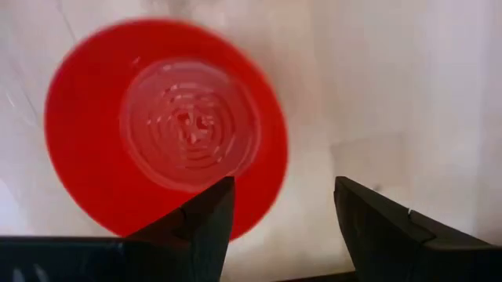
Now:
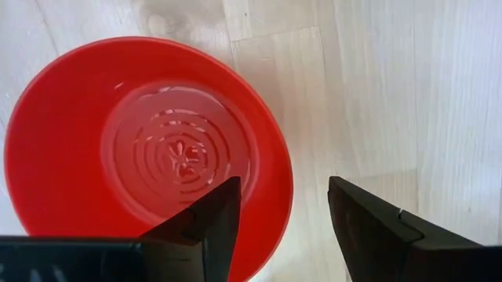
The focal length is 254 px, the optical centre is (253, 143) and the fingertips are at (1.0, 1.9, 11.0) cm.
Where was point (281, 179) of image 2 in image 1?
[279, 149]
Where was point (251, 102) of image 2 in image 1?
[255, 80]
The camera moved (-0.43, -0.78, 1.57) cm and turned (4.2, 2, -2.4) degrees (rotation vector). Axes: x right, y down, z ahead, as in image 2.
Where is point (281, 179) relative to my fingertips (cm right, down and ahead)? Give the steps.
In image 1: (279, 149)
Lens distortion: small
With the camera's turn undone = (279, 149) rotated by (-4.2, -2, 2.4) degrees = (270, 169)
Disparity in x = 270 − 281 = -11 px
Pixels from centre = 270 − 253 = 17 px
Depth = (focal length × move right − pixels from centre × move ahead) / disparity = (254 × (-0.43) − 17 × 1.57) / (-11) = (-109.22 − 26.69) / (-11) = -135.91 / (-11) = 12.4 cm
Right of the camera = (x − centre x) × depth / focal length = (281 − 253) × 12.4 / 254 = 1.4 cm
Down from the camera = (y − centre y) × depth / focal length = (179 − 143) × 12.4 / 254 = 1.8 cm
From the fingertips = (right, down, depth) − fingertips = (1.4, 1.8, 12.4) − (1.0, 1.9, 11.0) = (0.4, -0.1, 1.4) cm
Between the fingers? maybe
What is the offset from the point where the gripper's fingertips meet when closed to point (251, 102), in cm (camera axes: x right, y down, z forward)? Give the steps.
In image 1: (255, 80)
Lens distortion: small, but the shift is too small to rely on once the turn is undone
Depth by eye ≈ 13.0 cm
Right of the camera = (x − centre x) × depth / focal length = (251 − 253) × 13.0 / 254 = -0.1 cm
Down from the camera = (y − centre y) × depth / focal length = (102 − 143) × 13.0 / 254 = -2.1 cm
From the fingertips = (right, down, depth) − fingertips = (-0.1, -2.1, 13.0) − (1.0, 1.9, 11.0) = (-1.1, -4.0, 2.0) cm
Between the fingers? no
